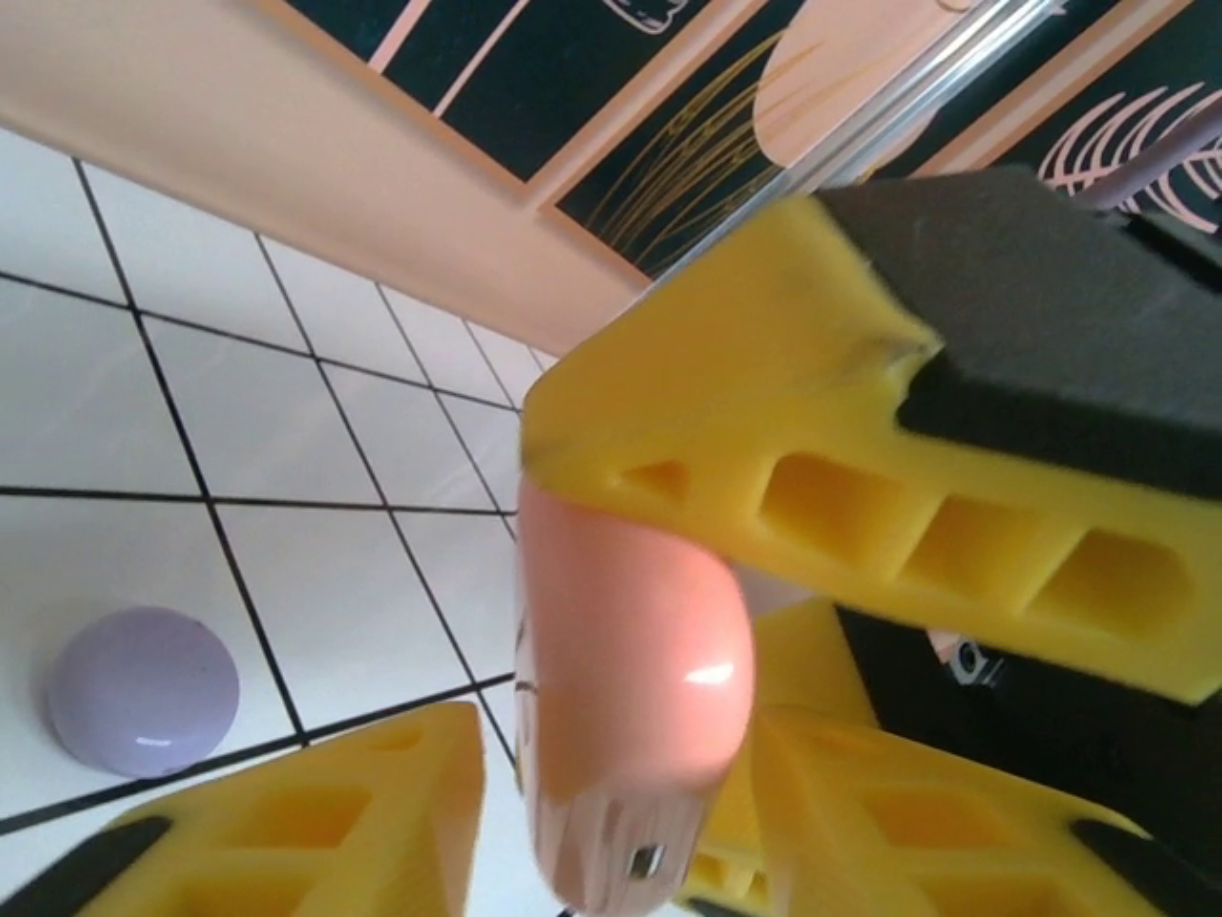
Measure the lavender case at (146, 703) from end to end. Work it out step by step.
True size ≈ 4.8 cm
Edges: (103, 617), (180, 771)
Size in pixels = √((180 - 103)² + (771 - 617)²) = 172 px
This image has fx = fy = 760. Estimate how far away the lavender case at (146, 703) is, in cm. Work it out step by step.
Distance = focal length × true size / size in pixels = 760 × 4.8 / 172 = 21.2 cm
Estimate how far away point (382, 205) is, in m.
0.52
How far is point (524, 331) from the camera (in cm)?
74.3
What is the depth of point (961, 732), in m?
0.12
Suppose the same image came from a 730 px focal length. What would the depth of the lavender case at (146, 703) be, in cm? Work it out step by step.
Distance = focal length × true size / size in pixels = 730 × 4.8 / 172 = 20.4 cm
